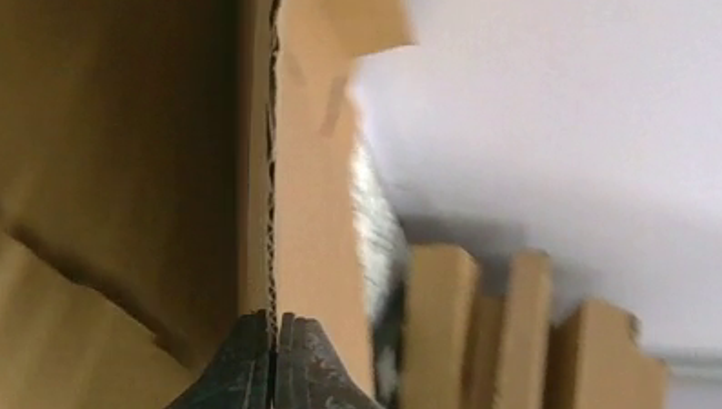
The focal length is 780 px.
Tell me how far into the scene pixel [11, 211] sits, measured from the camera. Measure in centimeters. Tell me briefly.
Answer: Depth: 27.7 cm.
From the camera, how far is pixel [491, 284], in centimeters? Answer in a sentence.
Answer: I'd say 86.9 cm.
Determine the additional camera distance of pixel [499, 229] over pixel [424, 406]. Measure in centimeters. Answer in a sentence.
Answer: The gap is 11.8 cm.
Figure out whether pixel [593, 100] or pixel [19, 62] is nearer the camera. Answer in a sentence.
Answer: It looks like pixel [19, 62] is nearer.
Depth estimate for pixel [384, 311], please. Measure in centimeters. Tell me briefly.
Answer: About 72.6 cm.
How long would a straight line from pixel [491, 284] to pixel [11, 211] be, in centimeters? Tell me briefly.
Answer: Just about 65.6 cm.
